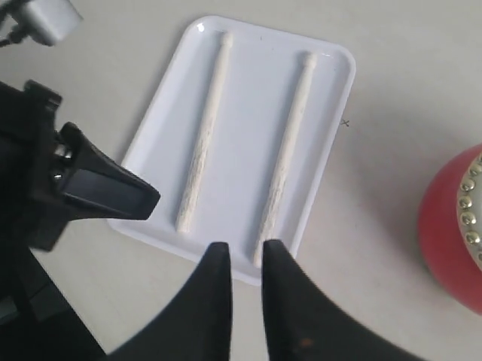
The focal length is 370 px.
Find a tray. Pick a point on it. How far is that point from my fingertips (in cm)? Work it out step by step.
Where the fingertips would meet: pixel (244, 271), depth ~ 12.0 cm
Tray: pixel (252, 128), depth ~ 39.4 cm
Forward = object depth - fingertip depth = 39.4 - 12.0 = 27.4 cm
Right of the fingertips ~ 1.2 cm
Down from the fingertips ~ -7.5 cm
Total distance = sqrt(forward**2 + right**2 + down**2) = sqrt(27.4**2 + 1.2**2 + (-7.5)**2) = 28.4 cm
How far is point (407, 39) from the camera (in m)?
0.406
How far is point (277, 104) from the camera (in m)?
0.400
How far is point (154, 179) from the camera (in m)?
0.390
